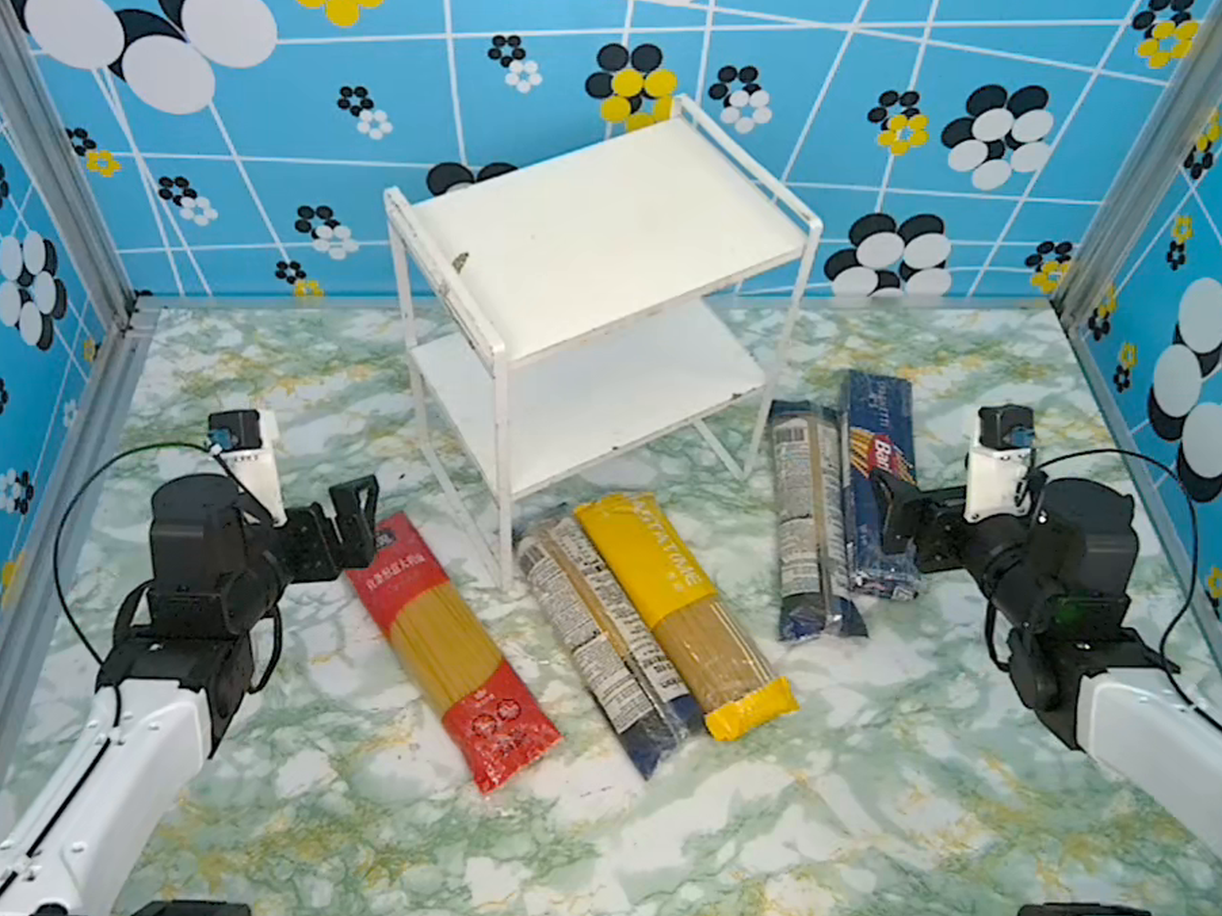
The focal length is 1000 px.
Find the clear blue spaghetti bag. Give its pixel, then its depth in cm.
(575, 591), 94.2 cm
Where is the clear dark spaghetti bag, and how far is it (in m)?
(810, 595), 0.938 m
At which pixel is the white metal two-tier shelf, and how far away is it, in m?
(572, 306), 0.766 m
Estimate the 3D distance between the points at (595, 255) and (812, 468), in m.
0.384
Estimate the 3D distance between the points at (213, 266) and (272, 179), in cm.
16.1
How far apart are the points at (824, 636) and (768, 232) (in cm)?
38.2
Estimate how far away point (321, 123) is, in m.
1.085
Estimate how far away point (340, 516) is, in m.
0.773
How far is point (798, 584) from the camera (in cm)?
95.0
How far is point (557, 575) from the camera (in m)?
0.958
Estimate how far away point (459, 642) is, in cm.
91.6
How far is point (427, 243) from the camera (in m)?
0.773
